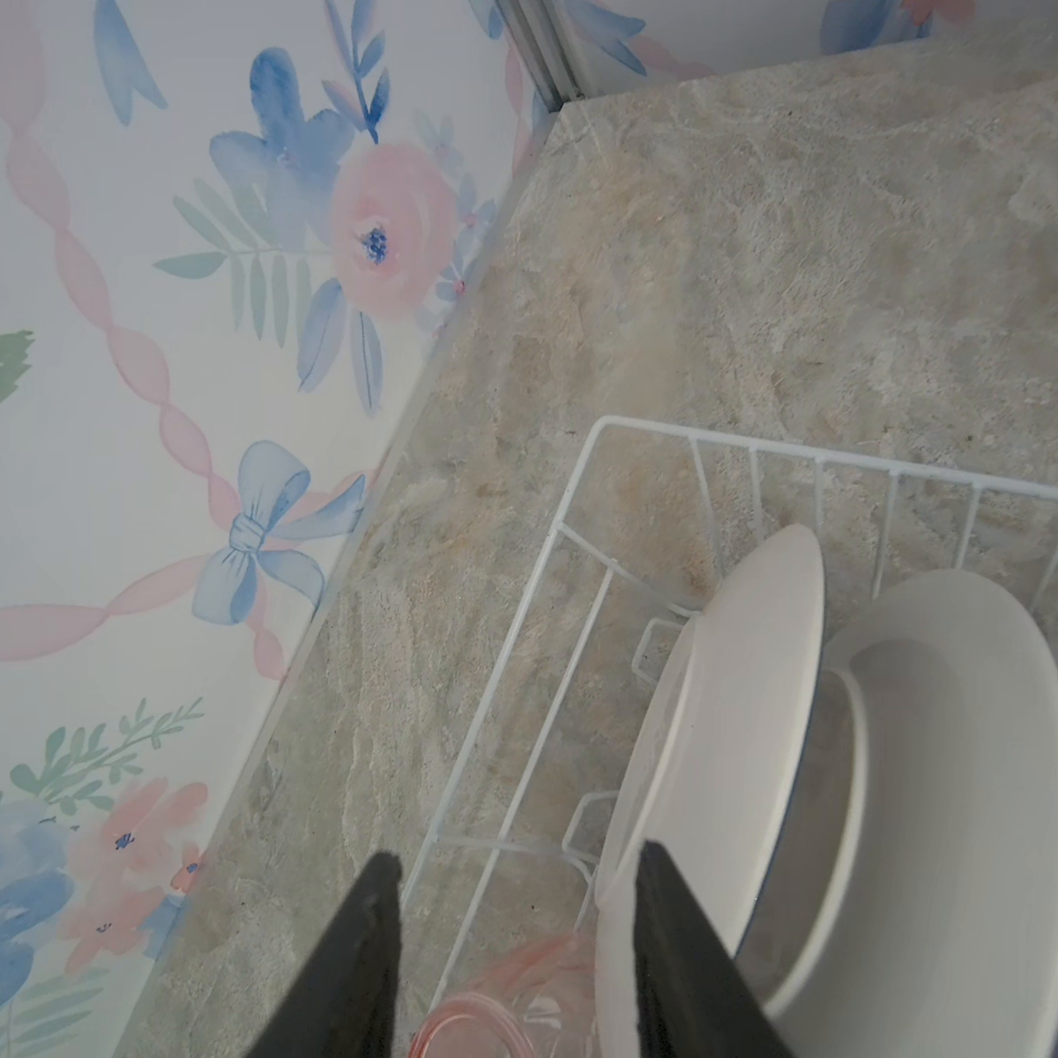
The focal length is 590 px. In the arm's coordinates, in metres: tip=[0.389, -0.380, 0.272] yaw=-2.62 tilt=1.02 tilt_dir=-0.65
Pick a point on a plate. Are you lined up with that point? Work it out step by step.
Plate: at (943, 967)
Going straight down, the gripper lands at: (776, 853)
Offset right in the image ≈ 0.057 m
Offset up in the image ≈ -0.018 m
Image right, in the arm's axes = (cos(yaw), sin(yaw)) = (cos(-2.62), sin(-2.62)) = (-0.867, -0.498)
Image up, in the arm's axes = (-sin(yaw), cos(yaw)) = (0.498, -0.867)
Move = offset right × image right + offset up × image up = 0.057 × (-0.867, -0.498) + (-0.018) × (0.498, -0.867) = (-0.058, -0.013) m
Target = tip + move = (0.389, -0.380) + (-0.058, -0.013) = (0.331, -0.393) m
Length of the move = √((-0.058)² + (-0.013)²) = 0.059 m
Lined up (within 0.02 m)? 0.059 ≥ 0.02, so no
